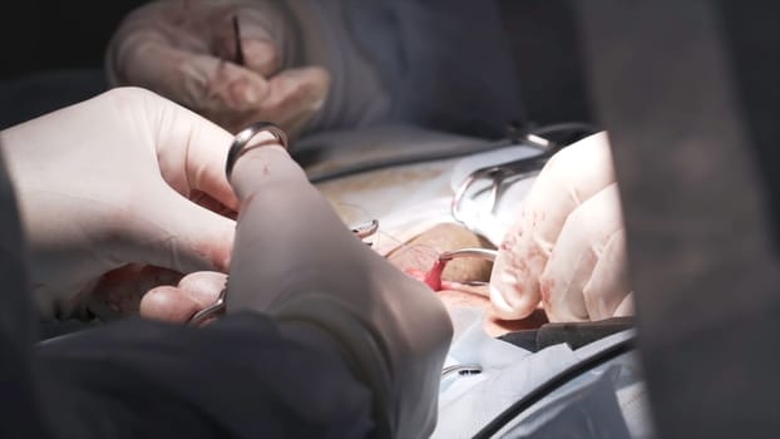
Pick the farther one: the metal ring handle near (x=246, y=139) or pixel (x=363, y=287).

the metal ring handle near (x=246, y=139)

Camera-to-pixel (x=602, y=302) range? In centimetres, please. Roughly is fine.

61 cm

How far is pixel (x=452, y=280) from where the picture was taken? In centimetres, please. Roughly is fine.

70 cm

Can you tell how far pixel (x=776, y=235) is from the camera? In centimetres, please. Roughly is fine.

38 cm

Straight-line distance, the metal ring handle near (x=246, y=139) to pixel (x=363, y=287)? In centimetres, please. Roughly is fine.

14 cm

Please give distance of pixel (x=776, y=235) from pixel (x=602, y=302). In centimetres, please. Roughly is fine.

23 cm

